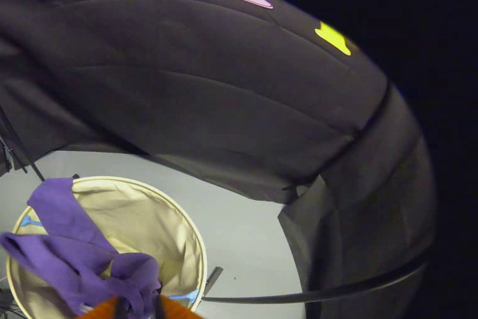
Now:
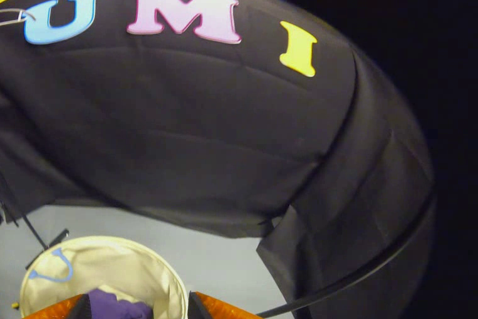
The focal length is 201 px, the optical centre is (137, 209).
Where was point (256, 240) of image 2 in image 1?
[279, 205]
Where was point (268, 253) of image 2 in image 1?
[290, 223]
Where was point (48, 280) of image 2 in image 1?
[43, 228]
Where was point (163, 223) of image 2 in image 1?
[183, 175]
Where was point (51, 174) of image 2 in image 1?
[63, 118]
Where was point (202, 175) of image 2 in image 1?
[229, 126]
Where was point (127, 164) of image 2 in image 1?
[147, 107]
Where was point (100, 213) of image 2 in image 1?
[115, 161]
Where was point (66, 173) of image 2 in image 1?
[79, 117]
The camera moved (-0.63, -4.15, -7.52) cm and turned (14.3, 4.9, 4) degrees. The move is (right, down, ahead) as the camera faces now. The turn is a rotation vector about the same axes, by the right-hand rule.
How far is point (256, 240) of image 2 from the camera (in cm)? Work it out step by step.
In image 1: (279, 205)
Lens distortion: too large to triangulate
Estimated depth: about 101.3 cm
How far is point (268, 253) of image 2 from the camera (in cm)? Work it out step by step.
In image 1: (290, 223)
Lens distortion: too large to triangulate
Estimated depth: about 93.2 cm
